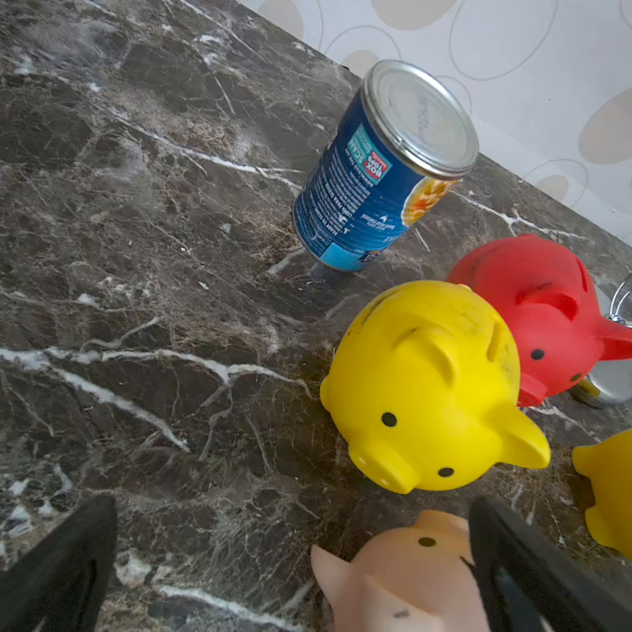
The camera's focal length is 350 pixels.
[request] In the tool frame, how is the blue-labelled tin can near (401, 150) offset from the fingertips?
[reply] 2.5 in to the right, 3.0 in up, 6.0 in forward
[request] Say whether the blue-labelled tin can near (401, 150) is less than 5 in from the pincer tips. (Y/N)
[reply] N
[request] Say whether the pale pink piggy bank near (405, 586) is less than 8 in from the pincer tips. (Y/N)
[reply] Y
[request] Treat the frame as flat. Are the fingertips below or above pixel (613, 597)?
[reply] above
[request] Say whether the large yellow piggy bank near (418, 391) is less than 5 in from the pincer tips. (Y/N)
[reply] Y
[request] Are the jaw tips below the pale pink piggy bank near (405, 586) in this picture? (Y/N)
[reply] N
